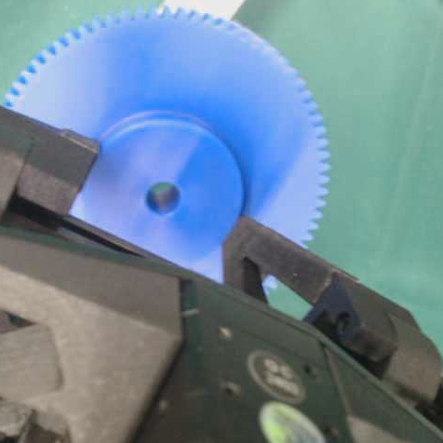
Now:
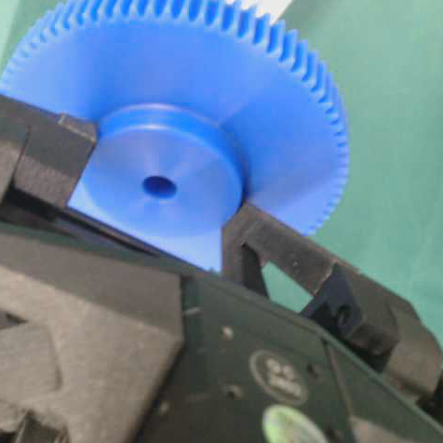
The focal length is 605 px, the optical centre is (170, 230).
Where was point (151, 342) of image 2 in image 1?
moved
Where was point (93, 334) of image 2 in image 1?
moved
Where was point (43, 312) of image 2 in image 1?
moved
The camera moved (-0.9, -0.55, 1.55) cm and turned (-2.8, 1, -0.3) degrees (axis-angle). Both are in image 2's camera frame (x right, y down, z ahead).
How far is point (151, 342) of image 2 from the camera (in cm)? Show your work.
Same point in image 1: it moved, so can't triangulate
Depth by eye ~ 8.9 cm
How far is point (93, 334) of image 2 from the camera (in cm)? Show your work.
Same point in image 1: it moved, so can't triangulate
Depth by eye ~ 9.0 cm
